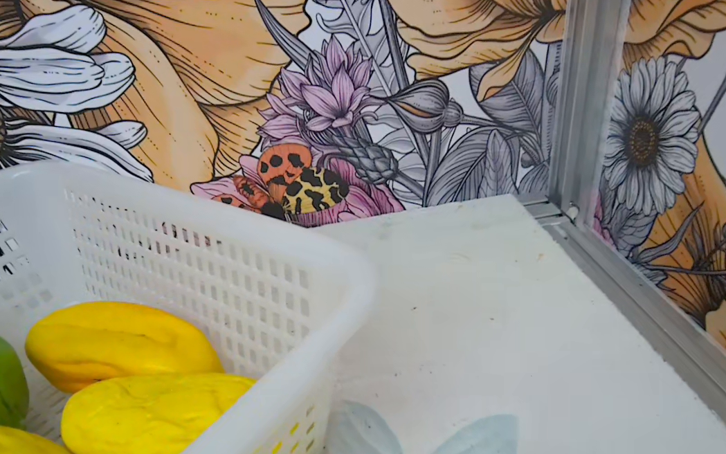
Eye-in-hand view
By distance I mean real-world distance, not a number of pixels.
Calculate the distance from the spot at pixel <351, 223> to the spot at pixel <328, 342>. Spell it out.
Answer: Thirty-one centimetres.
how far the spot at pixel <232, 79> from the spot at pixel <576, 3>
Spell it out.
Answer: Thirty-one centimetres.
What's the z-distance of the spot at pixel <351, 223> from the camera? Spell it out.
Answer: Forty-six centimetres.
Tell me whether the spot at pixel <518, 391> is closer to the camera than the spot at pixel <576, 3>. Reply YES or NO.
Answer: YES.
What distance is the spot at pixel <368, 170> from the camera at? Spell it out.
Answer: Forty-nine centimetres.
What's the depth of the spot at pixel <232, 79> in this frame? Spell it out.
Answer: Forty-four centimetres.
